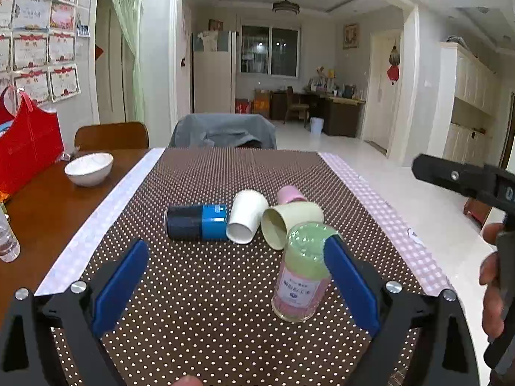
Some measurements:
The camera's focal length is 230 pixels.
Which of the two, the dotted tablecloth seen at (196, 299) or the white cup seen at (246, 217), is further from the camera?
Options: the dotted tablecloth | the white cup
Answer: the white cup
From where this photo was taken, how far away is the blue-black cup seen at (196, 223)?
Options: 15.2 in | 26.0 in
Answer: 15.2 in
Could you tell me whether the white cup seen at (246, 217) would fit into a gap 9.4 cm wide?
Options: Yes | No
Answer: Yes
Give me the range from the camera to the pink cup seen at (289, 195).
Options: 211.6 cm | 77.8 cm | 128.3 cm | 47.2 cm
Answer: 47.2 cm
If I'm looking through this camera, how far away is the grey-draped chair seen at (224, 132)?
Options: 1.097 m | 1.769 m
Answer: 1.097 m
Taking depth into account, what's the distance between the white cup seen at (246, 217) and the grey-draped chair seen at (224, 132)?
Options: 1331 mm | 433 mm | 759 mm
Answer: 759 mm
